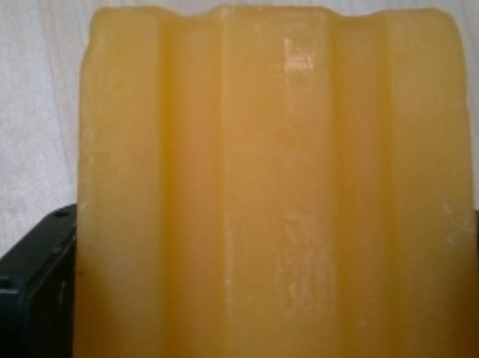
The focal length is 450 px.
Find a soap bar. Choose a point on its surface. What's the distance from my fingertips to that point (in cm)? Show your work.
Where the fingertips would meet: at (257, 219), depth ≈ 11.2 cm
Soap bar: at (280, 284), depth ≈ 6.9 cm
Forward = object depth - fingertip depth = 6.9 - 11.2 = -4.3 cm
Right of the fingertips ≈ 0.0 cm
Down from the fingertips ≈ 0.7 cm
Distance = sqrt(forward^2 + right^2 + down^2) = sqrt((-4.3)^2 + 0.0^2 + 0.7^2) = 4.4 cm
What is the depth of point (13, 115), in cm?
16.9
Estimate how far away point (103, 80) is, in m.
0.087
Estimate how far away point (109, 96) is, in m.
0.089
